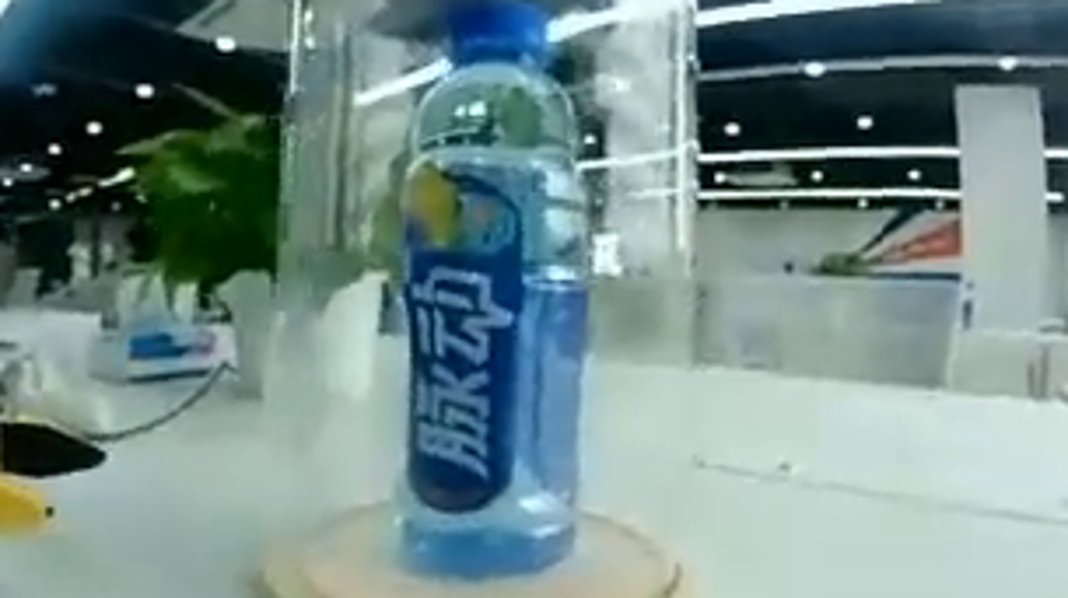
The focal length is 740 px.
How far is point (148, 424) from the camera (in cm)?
59.1
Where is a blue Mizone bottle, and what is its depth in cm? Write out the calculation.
Pixel: (491, 183)
Edges: (403, 289), (585, 291)
Span in pixels = √((585 − 403)² + (291 − 289)²) = 182 px
Physical span ≈ 6.3 cm
Depth = focal length × physical span / span in pixels = 740 × 6.3 / 182 = 25.6 cm
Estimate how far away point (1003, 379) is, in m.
2.569
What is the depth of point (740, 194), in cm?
474.9
